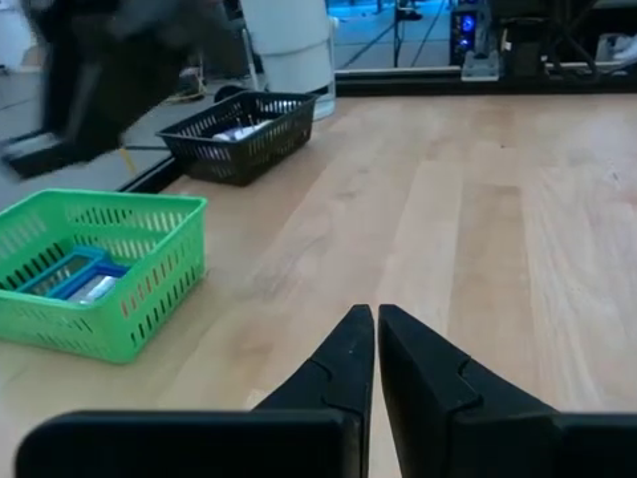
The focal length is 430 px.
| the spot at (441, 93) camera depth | 62.1 cm |
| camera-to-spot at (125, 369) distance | 24.6 cm |
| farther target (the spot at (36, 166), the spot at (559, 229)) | The spot at (559, 229) |
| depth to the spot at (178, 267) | 27.5 cm |
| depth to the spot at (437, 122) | 52.8 cm |
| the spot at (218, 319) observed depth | 27.3 cm |
